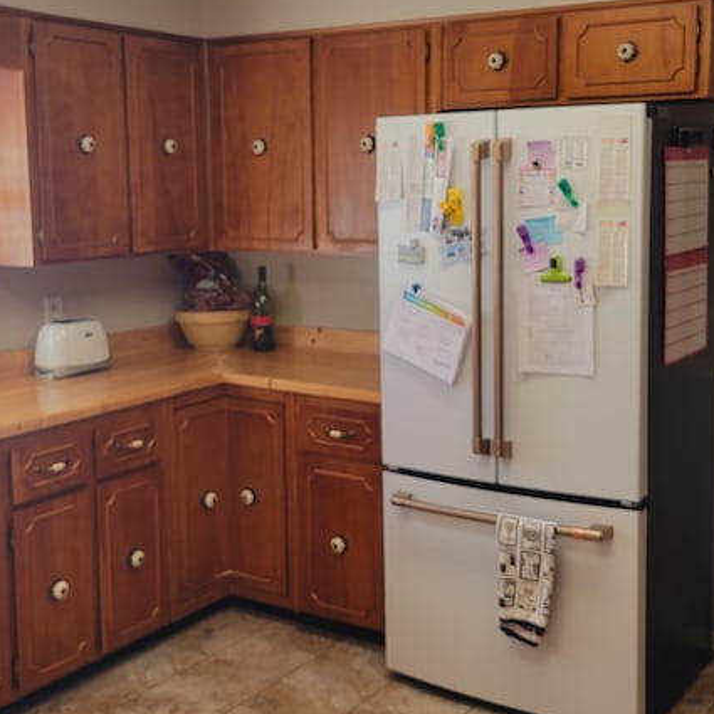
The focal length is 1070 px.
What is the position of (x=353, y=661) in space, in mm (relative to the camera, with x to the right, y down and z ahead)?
(-10, 977, 3494)

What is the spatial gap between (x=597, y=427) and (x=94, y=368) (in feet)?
5.90

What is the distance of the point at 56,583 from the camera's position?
3.22 meters

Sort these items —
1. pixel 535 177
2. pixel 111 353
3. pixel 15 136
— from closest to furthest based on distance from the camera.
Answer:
pixel 535 177, pixel 15 136, pixel 111 353

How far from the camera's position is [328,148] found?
12.4 ft

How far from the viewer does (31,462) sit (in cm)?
309

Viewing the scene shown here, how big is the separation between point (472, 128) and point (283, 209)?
1.17 metres

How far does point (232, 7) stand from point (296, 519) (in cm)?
190

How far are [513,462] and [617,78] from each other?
3.95 feet

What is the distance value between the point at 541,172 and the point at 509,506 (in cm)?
94

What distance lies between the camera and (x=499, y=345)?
293cm

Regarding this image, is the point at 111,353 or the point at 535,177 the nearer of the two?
the point at 535,177

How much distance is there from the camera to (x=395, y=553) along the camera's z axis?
3294 mm

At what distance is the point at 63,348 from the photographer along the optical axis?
364 centimetres

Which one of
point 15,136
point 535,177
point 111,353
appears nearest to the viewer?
point 535,177

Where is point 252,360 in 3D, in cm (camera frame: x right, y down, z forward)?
(-39, 1, 398)

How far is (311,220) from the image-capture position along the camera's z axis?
3872mm

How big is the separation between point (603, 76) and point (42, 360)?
2.06m

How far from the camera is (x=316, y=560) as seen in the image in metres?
3.65

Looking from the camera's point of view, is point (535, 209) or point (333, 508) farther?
point (333, 508)

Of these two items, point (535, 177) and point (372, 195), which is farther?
point (372, 195)

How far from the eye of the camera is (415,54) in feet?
11.6

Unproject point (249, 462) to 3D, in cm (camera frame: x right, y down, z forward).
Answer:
(-37, 37, 377)
